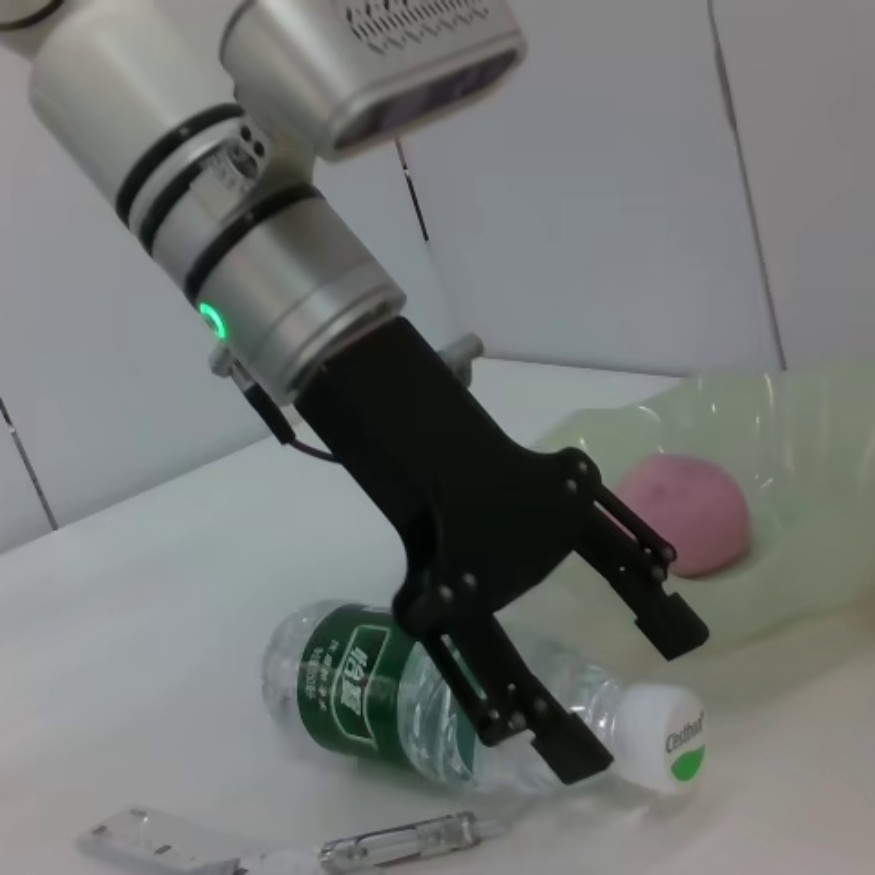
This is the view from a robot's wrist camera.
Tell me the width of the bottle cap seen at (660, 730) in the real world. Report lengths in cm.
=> 2.8 centimeters
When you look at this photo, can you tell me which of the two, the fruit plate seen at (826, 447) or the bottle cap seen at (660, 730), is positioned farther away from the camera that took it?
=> The fruit plate
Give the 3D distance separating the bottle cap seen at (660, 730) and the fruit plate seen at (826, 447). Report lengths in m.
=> 0.253 meters
